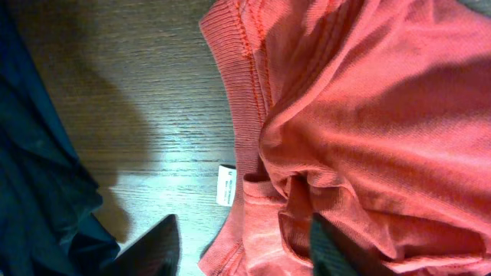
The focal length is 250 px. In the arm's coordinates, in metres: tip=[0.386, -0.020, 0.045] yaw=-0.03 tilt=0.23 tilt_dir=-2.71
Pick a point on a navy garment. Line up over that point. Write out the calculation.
Navy garment: at (57, 242)
Spot straight below the gripper: (263, 155)
Offset right in the picture ≈ -0.113 m
Offset up in the picture ≈ -0.052 m
Picture right, in the arm's axes = (cos(yaw), sin(yaw)) = (cos(-0.03), sin(-0.03)) = (1.000, -0.030)
Picture up, in the arm's axes = (-sin(yaw), cos(yaw)) = (0.030, 1.000)
Move = offset right * picture right + offset up * picture up = -0.113 * (1.000, -0.030) + (-0.052) * (0.030, 1.000) = (-0.115, -0.049) m
Goal = tip + move = (0.386, -0.020) + (-0.115, -0.049) = (0.271, -0.069) m
Length of the move = sqrt((-0.115)^2 + (-0.049)^2) = 0.125 m
Already lined up (within 0.02 m)? 0.125 >= 0.02, so no
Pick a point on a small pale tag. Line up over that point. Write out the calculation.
Small pale tag: at (227, 173)
Spot straight below the gripper: (263, 155)
Offset right in the picture ≈ -0.021 m
Offset up in the picture ≈ -0.022 m
Picture right, in the arm's axes = (cos(yaw), sin(yaw)) = (cos(-0.03), sin(-0.03)) = (1.000, -0.030)
Picture up, in the arm's axes = (-sin(yaw), cos(yaw)) = (0.030, 1.000)
Move = offset right * picture right + offset up * picture up = -0.021 * (1.000, -0.030) + (-0.022) * (0.030, 1.000) = (-0.022, -0.021) m
Goal = tip + move = (0.386, -0.020) + (-0.022, -0.021) = (0.364, -0.041) m
Length of the move = sqrt((-0.022)^2 + (-0.021)^2) = 0.030 m
Already lined up (within 0.02 m)? 0.030 >= 0.02, so no
